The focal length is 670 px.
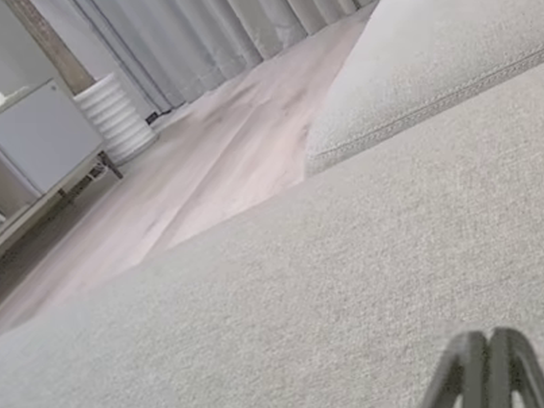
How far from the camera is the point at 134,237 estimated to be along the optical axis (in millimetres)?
2333

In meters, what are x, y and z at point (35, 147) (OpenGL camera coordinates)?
(-0.890, 0.203, -3.062)

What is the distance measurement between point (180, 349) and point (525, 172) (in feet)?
0.62

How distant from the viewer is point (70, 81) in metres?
3.71

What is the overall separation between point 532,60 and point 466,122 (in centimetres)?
24.3

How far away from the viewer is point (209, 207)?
2.15m

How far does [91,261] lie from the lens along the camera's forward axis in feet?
7.93

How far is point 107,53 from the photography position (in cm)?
429.5

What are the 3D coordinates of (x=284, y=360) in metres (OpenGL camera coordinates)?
(0.004, -0.064, -0.280)

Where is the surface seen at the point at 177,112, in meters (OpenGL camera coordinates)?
(-0.489, 0.493, -4.142)

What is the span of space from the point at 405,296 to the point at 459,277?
0.02 m

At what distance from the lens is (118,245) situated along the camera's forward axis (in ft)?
7.75

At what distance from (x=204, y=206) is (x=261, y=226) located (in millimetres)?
1748

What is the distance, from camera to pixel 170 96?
4.36 meters

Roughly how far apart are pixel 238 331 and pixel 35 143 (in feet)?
9.51

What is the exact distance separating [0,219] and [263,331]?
2.86 m

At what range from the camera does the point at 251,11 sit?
3985 mm

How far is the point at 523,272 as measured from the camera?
22.7 cm
